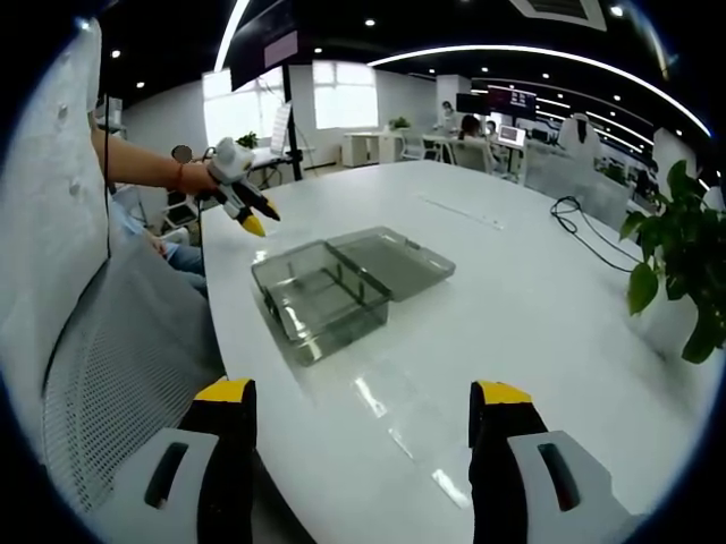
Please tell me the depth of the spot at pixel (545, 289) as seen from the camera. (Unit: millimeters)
The camera is 304 millimeters from the spot at pixel (545, 289).
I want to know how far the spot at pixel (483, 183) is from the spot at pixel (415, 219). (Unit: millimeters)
Roughly 555 millimeters.
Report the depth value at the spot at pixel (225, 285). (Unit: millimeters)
Its depth is about 347 millimeters.
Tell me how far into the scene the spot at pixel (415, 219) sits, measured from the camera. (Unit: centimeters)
51.9 centimeters.
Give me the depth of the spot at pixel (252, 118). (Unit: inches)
Roughly 138.0 inches from the viewpoint.
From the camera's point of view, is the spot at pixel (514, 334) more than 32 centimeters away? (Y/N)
N
